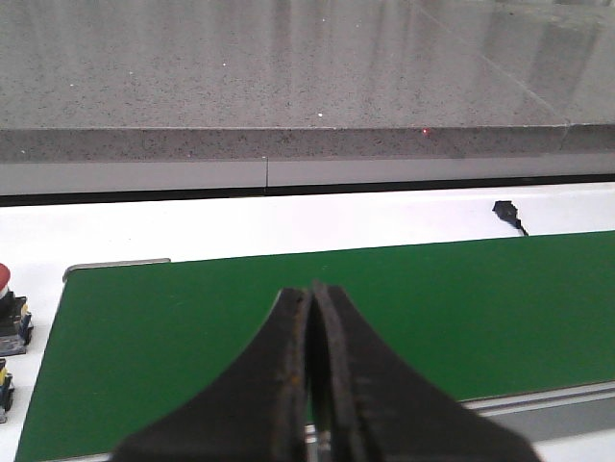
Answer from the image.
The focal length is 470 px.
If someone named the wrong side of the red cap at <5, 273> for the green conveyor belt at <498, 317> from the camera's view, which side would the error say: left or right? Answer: left
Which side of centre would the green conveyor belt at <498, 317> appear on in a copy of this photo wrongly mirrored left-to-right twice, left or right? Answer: right
